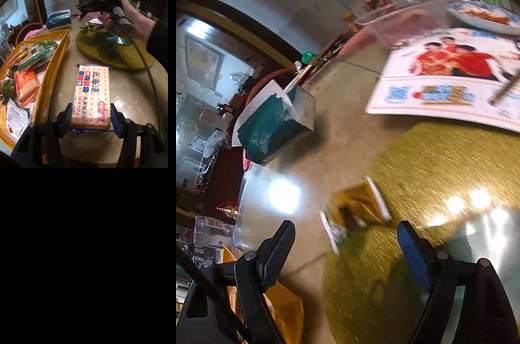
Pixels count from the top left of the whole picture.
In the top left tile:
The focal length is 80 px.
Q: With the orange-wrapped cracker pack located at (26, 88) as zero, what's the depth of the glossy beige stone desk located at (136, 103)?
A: 2.3 cm
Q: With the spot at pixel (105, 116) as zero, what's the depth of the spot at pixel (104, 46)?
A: 12.7 cm
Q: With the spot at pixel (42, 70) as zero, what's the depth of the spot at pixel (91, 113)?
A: -6.5 cm
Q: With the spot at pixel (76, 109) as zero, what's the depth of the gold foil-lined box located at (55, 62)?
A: 3.8 cm
